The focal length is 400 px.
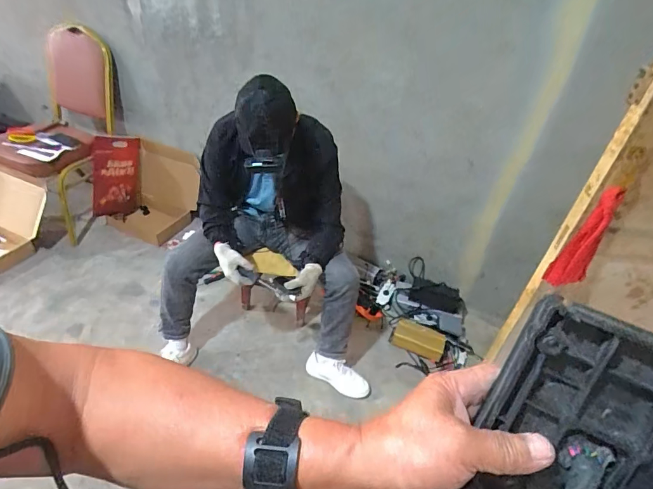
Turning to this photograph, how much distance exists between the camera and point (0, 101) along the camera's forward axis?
218.3 centimetres

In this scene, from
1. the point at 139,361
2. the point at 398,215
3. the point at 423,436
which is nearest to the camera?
the point at 423,436

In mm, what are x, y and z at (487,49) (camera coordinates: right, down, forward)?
(512, -622, 1285)

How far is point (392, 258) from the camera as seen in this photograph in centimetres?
187.5

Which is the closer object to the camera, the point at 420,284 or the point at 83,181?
the point at 420,284

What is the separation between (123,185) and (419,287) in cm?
154.2

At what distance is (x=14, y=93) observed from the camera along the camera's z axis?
212.8 centimetres

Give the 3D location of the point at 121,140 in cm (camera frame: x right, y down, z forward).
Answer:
(-97.4, -49.5, 191.5)

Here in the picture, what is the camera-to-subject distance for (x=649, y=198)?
3.341 feet

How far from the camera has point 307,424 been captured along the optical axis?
0.283 m

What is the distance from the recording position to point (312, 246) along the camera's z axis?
144.8 centimetres

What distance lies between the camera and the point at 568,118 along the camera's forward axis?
1.460 meters

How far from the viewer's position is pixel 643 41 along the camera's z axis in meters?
1.262

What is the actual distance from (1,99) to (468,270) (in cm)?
258.7

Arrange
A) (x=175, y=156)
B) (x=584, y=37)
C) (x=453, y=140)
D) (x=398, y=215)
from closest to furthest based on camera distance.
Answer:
(x=584, y=37)
(x=453, y=140)
(x=398, y=215)
(x=175, y=156)

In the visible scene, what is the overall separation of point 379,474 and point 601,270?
48.95 inches

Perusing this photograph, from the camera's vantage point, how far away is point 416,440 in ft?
0.841

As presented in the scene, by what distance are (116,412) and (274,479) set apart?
0.117m

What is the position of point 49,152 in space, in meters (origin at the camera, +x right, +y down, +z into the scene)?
(-1.213, -0.401, 1.763)

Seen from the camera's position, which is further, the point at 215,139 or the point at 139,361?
the point at 215,139

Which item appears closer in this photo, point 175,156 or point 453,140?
point 453,140

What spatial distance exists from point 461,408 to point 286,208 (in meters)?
1.175

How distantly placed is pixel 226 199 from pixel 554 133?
1.229 m
